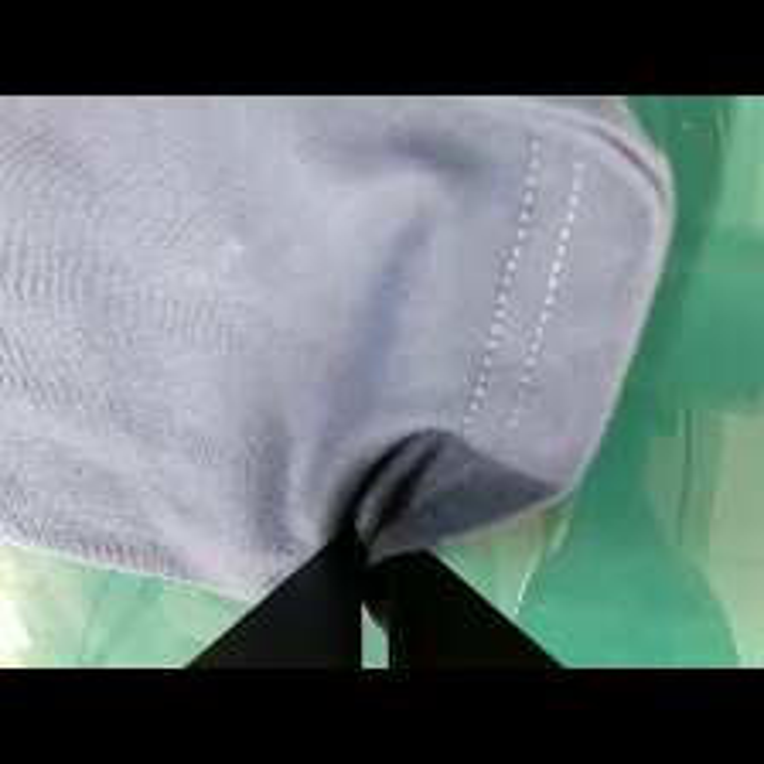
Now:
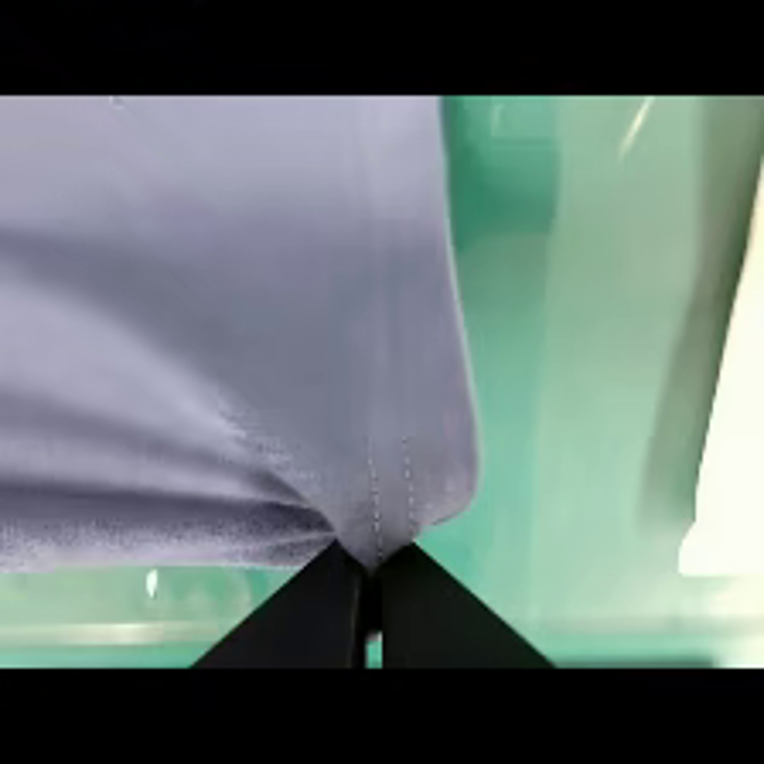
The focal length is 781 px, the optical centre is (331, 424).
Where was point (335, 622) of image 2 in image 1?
on the gripper
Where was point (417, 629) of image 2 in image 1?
on the gripper
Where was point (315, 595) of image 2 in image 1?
on the gripper
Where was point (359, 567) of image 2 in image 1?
on the gripper
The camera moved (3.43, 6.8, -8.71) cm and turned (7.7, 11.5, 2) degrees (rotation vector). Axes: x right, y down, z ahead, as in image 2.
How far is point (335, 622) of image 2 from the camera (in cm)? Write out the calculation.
Same point in image 1: it moves with the camera, so can't triangulate
Depth ≈ 11.8 cm
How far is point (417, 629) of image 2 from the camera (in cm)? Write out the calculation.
Same point in image 1: it moves with the camera, so can't triangulate
Depth ≈ 11.9 cm
